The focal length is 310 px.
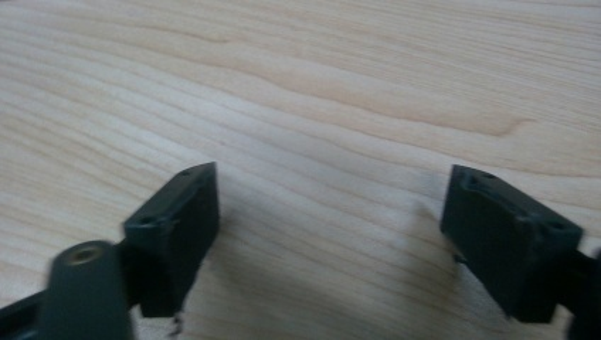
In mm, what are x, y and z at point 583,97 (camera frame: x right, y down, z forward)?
(120, -31, 129)

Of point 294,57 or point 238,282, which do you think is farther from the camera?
point 294,57

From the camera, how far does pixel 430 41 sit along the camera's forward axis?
14.6cm

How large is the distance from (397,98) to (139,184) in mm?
107

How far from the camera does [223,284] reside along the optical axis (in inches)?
3.72

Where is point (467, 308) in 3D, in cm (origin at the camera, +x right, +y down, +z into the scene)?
(5.0, 4.1, 9.1)

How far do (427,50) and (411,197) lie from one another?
7.7 centimetres

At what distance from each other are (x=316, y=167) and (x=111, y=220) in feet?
0.24

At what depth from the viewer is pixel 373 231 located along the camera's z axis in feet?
0.34

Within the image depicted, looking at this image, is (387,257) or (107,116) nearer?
(387,257)

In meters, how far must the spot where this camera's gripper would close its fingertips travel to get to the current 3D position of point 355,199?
0.01

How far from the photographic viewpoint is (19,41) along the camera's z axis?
5.80 inches

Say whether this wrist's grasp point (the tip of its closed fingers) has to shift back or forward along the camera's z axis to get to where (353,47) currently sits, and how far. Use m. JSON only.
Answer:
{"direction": "forward", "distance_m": 0.032}

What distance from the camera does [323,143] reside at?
0.12 metres

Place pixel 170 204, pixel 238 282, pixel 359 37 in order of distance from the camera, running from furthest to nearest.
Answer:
pixel 359 37 > pixel 238 282 > pixel 170 204

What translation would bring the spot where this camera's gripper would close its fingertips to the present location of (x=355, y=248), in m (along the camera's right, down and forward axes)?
(0.009, 0.019, -0.013)

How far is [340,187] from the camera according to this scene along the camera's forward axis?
11.0cm

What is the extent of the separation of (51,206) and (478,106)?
167mm

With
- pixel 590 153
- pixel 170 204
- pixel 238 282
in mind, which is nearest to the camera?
pixel 170 204

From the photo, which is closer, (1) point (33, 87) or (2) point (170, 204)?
(2) point (170, 204)

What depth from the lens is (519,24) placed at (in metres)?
0.15

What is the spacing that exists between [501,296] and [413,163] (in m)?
0.06

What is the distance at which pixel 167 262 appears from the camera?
62 mm

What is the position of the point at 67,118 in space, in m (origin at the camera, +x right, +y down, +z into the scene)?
(-0.095, -0.021, 0.125)

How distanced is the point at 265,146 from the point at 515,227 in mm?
82

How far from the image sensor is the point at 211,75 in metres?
0.14

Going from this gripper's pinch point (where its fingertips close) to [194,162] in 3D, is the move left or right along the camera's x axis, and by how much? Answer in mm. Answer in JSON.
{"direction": "left", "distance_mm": 48}
